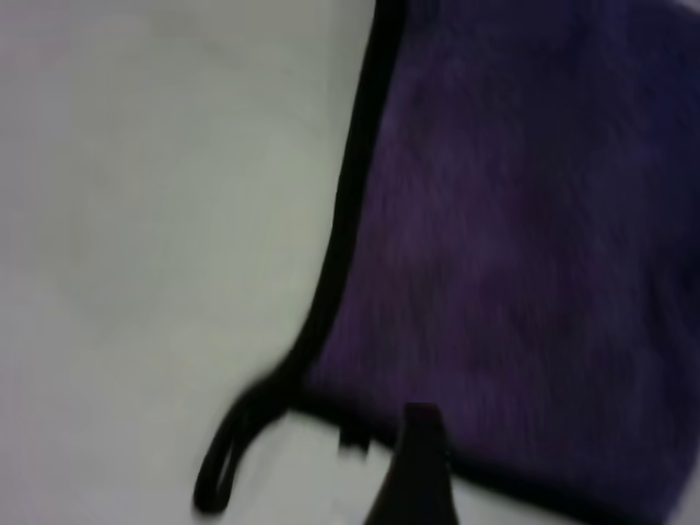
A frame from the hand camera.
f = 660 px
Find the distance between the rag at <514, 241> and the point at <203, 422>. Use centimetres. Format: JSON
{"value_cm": 10.6}
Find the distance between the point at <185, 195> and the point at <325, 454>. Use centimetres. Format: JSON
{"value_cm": 8.8}
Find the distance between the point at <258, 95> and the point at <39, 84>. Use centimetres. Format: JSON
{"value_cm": 6.2}
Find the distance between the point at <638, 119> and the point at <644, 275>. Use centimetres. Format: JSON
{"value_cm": 4.2}
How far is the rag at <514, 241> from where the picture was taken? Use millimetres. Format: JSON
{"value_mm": 180}
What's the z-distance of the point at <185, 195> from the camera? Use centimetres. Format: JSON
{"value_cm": 19.2}
